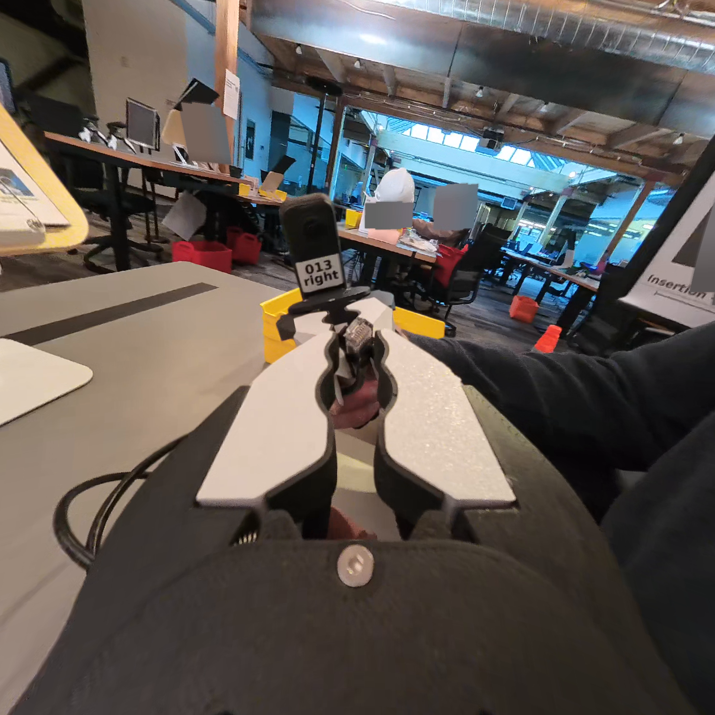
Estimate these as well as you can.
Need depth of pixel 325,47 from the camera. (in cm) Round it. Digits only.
355
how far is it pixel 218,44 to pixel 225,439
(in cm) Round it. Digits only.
525
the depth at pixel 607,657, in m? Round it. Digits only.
0.04
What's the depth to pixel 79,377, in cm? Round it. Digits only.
37
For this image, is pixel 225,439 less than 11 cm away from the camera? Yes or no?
Yes
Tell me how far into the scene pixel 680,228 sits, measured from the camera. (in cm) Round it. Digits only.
46
